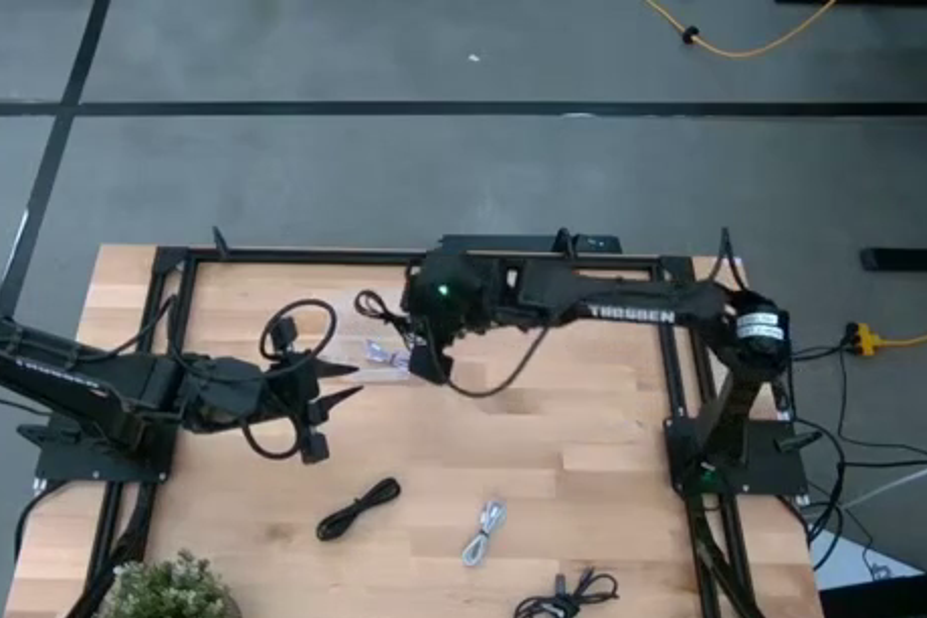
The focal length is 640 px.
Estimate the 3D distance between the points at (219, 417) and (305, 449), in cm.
12.0
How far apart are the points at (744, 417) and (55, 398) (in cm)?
89.8
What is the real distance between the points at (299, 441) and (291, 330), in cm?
13.6
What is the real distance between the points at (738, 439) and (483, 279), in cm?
43.7
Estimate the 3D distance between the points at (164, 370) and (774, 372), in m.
0.674
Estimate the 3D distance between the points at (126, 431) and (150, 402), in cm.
24.0
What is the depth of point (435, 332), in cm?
88.3
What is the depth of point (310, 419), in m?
0.777
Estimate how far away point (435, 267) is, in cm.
76.9
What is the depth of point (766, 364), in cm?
68.6
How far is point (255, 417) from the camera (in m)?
0.758
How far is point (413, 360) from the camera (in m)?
0.862
